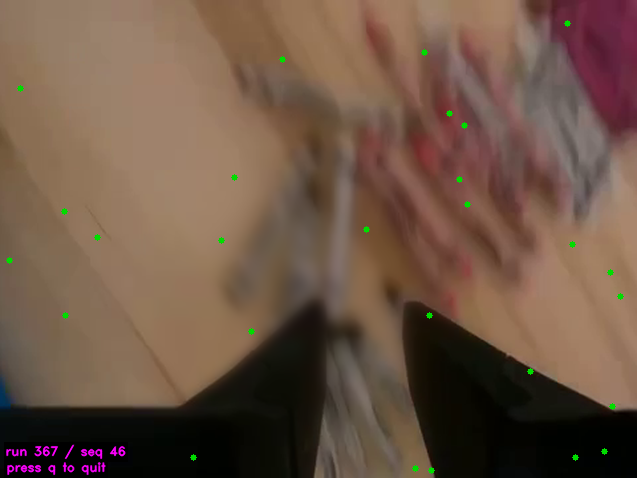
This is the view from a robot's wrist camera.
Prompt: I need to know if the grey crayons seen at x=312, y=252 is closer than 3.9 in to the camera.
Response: No.

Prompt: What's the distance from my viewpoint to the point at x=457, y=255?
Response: 8.6 in or so.

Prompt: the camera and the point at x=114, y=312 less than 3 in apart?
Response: No.

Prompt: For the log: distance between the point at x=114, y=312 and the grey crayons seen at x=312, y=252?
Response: I'd say 4.1 in.

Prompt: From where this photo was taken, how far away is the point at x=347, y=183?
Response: It's about 8.4 in away.

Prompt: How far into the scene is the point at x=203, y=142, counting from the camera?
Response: About 8.4 in.

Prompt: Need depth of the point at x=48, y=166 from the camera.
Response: Approximately 8.3 in.

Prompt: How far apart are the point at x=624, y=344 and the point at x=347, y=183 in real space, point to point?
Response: It's about 6.6 in.

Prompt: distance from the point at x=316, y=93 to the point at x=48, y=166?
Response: Around 5.3 in.

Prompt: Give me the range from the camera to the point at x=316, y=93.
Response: About 8.3 in.

